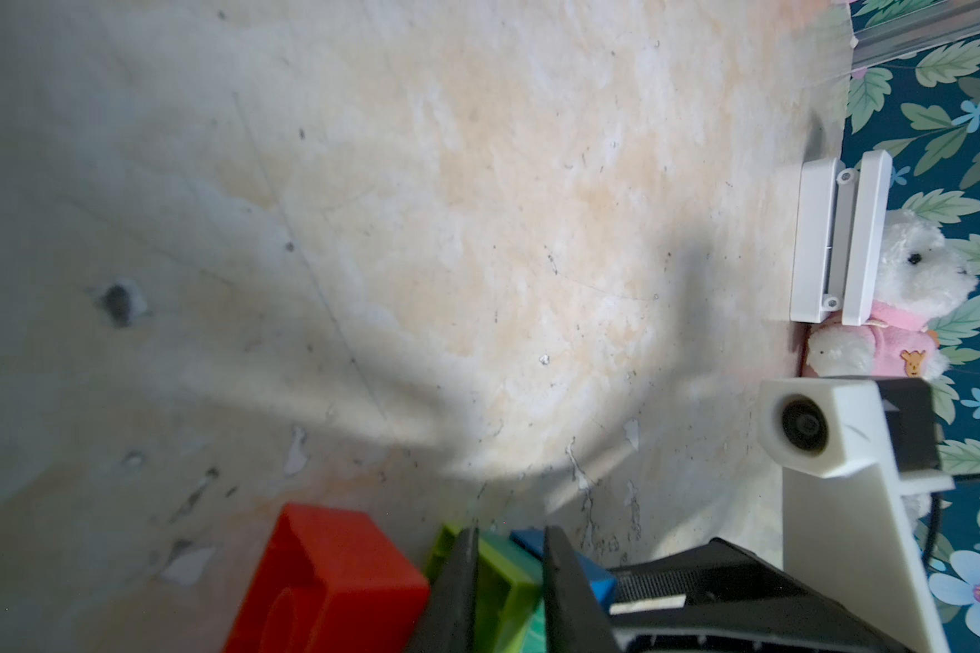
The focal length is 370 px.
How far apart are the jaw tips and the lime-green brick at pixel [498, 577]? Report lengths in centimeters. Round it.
Looks like 1 cm.

